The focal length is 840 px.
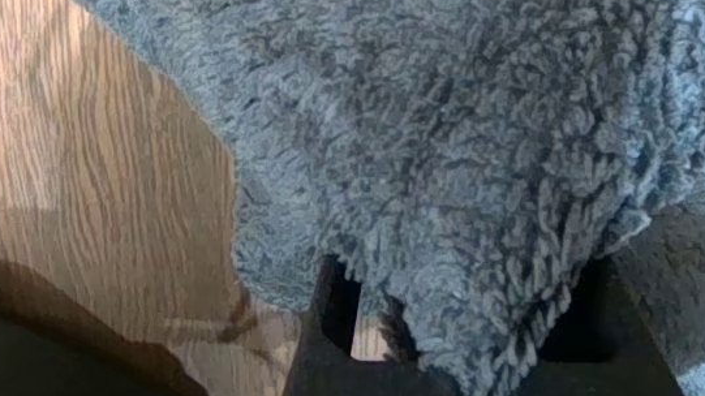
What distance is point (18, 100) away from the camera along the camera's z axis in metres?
0.495

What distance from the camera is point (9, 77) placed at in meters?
0.488

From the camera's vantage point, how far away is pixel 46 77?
48.7cm

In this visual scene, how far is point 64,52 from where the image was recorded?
0.478m

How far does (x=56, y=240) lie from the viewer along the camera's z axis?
54.2 cm

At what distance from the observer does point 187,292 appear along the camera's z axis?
0.556m

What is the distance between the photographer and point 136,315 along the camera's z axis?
56.8 centimetres

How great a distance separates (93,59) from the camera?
47.9 centimetres
